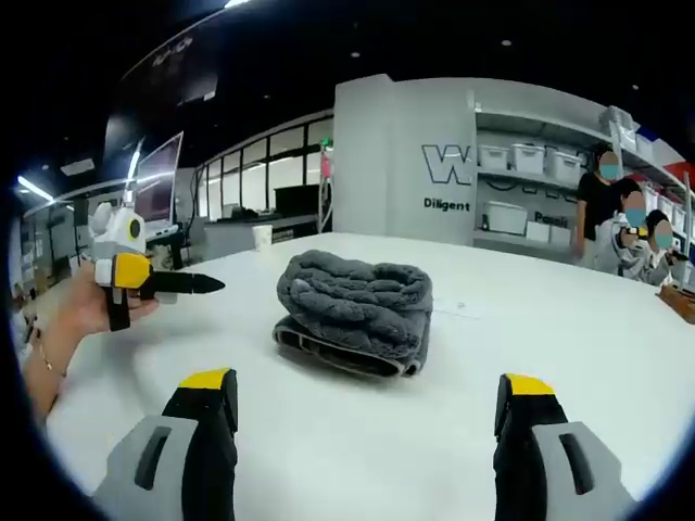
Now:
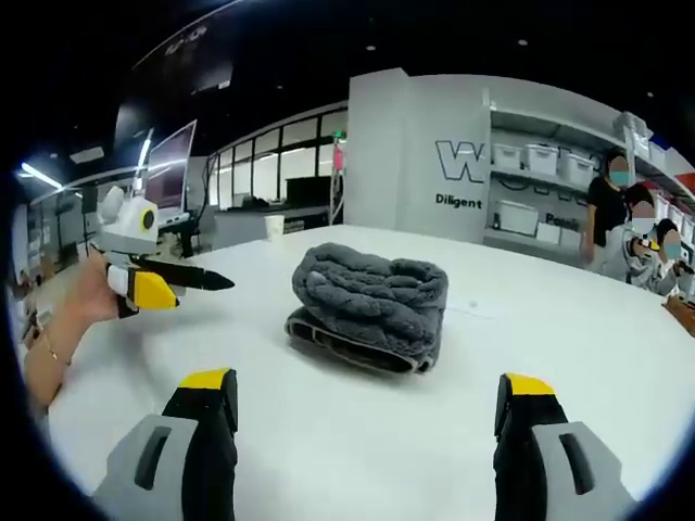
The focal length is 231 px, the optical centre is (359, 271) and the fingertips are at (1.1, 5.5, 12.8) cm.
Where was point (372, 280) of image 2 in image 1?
[355, 285]
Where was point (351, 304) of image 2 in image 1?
[334, 310]
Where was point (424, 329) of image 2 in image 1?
[408, 332]
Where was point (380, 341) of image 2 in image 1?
[364, 345]
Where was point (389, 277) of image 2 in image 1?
[372, 281]
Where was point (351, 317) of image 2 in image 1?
[335, 323]
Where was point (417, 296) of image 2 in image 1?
[400, 300]
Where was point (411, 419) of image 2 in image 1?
[399, 422]
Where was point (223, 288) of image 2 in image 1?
[213, 290]
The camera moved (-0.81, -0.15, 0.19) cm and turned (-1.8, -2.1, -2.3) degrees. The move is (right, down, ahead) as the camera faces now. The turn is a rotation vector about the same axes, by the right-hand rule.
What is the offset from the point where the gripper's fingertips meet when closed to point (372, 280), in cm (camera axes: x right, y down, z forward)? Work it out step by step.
In image 1: (355, 285)
Lens distortion: small
Corrected for the turn = (355, 285) rotated by (1.8, 2.1, 2.3) degrees = (363, 278)
Parallax in x = 363 - 372 = -9 px, too small to triangulate
Depth by eye ≈ 21.2 cm
Right of the camera = (x - centre x) · depth / focal length = (372 - 359) · 21.2 / 231 = 1.2 cm
Down from the camera = (y - centre y) · depth / focal length = (280 - 271) · 21.2 / 231 = 0.8 cm
From the fingertips = (right, down, depth) - fingertips = (1.2, 0.8, 21.2) - (1.1, 5.5, 12.8) = (0.1, -4.7, 8.4) cm
Between the fingers? no
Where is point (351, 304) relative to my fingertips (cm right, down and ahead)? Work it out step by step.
In image 1: (334, 310)
Lens distortion: small
Corrected for the turn = (334, 310) rotated by (1.8, 2.1, 2.3) degrees = (341, 302)
Parallax in x = 341 - 351 = -10 px
Pixels from centre = 341 - 359 = -18 px
Depth = (focal length · move right - pixels from centre · move ahead) / parallax = (231 · (-0.81) - (-18) · 0.19) / (-10) = (-187.11 - (-3.42)) / (-10) = -183.69 / (-10) = 18.4 cm
Right of the camera = (x - centre x) · depth / focal length = (351 - 359) · 18.4 / 231 = -0.6 cm
Down from the camera = (y - centre y) · depth / focal length = (304 - 271) · 18.4 / 231 = 2.6 cm
From the fingertips = (right, down, depth) - fingertips = (-0.6, 2.6, 18.4) - (1.1, 5.5, 12.8) = (-1.7, -2.9, 5.6) cm
Between the fingers? no
